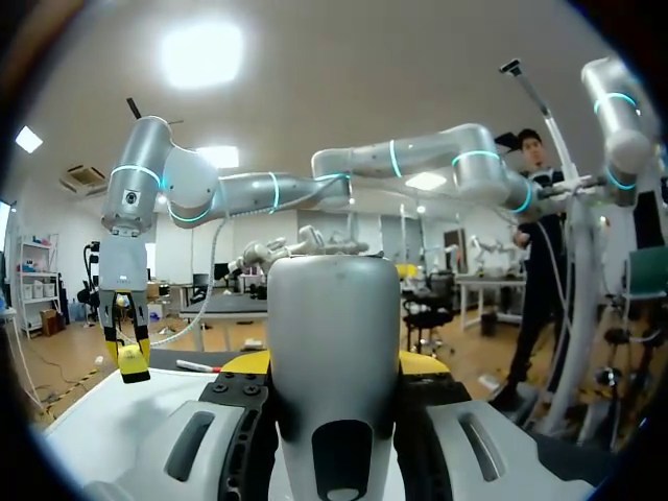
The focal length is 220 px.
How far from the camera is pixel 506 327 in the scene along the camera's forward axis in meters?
2.507

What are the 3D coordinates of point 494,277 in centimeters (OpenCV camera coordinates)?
(237.0, 29.2, 277.6)

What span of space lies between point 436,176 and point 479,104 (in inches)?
77.87

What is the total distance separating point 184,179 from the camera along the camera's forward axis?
27.5 cm

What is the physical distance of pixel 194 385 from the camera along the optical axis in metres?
0.312

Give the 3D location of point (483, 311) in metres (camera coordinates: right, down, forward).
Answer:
(2.389, 0.885, 3.018)

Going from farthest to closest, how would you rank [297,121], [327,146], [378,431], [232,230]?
[232,230], [327,146], [297,121], [378,431]

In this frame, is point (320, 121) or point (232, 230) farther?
point (232, 230)

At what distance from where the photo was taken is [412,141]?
460 mm

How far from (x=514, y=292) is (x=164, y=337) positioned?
5.386 m

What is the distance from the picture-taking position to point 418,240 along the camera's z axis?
16.143 feet

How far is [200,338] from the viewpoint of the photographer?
115.0cm

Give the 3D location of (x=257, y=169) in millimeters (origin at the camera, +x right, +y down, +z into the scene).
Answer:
(-1338, -1448, 3243)

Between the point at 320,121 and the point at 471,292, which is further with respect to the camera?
the point at 471,292

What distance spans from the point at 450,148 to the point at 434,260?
486.3 cm

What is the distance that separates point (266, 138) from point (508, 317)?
4.162 meters

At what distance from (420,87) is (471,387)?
2728 millimetres

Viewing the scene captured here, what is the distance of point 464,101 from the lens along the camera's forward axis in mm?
1635

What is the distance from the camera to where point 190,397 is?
10.56 inches

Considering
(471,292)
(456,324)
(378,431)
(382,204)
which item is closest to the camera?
(378,431)

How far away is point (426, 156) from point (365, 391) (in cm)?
52.1

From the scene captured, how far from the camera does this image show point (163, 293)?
230.4 cm
